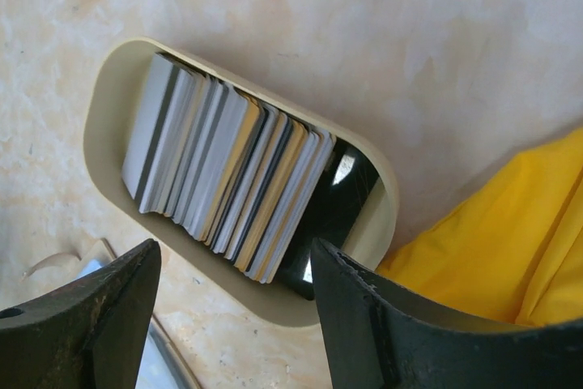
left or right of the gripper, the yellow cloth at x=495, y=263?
right
